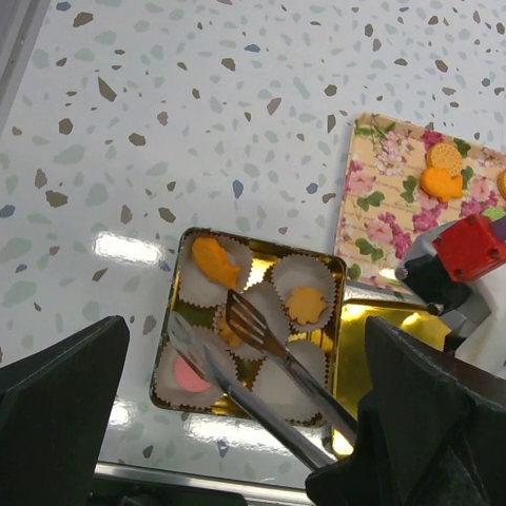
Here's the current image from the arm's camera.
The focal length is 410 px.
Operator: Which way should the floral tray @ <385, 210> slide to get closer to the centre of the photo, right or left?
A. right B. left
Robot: B
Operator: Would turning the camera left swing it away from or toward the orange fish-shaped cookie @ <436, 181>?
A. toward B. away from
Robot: B
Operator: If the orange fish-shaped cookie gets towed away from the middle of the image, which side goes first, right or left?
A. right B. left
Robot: A
